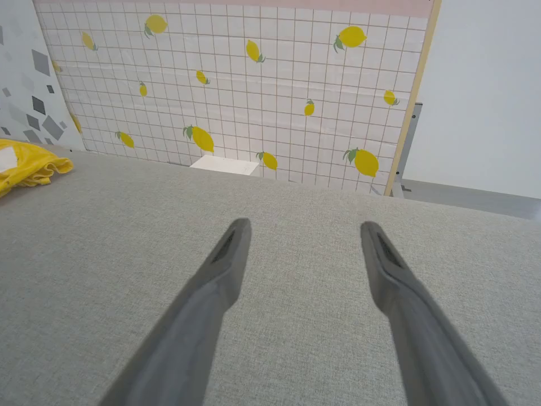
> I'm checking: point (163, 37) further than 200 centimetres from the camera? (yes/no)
no
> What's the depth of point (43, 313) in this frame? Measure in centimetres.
25.2 centimetres, roughly.
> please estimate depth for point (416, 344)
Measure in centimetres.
The camera is 6.2 centimetres from point (416, 344).
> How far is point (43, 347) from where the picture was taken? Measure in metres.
Approximately 0.228 metres.
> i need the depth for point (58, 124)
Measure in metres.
I'd say 1.210 metres.
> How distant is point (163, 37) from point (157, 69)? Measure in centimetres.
Roughly 10.4 centimetres.
